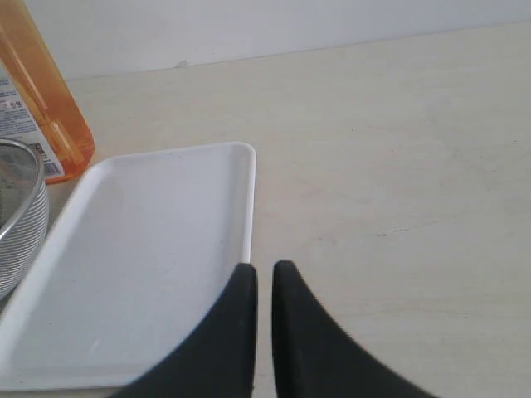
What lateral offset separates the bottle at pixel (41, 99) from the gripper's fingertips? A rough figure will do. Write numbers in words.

Left nine inches.

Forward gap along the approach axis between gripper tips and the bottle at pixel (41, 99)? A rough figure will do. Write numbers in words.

Thirteen inches.

